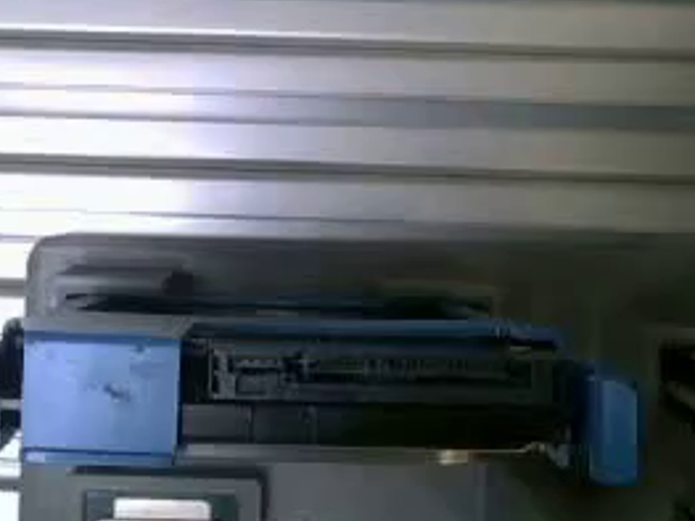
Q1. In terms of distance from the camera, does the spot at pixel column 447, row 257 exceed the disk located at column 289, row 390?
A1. Yep.

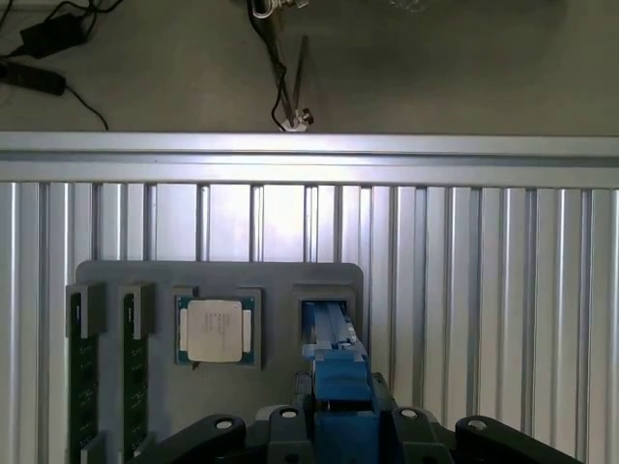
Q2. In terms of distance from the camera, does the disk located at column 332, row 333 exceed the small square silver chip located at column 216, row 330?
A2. Nope.

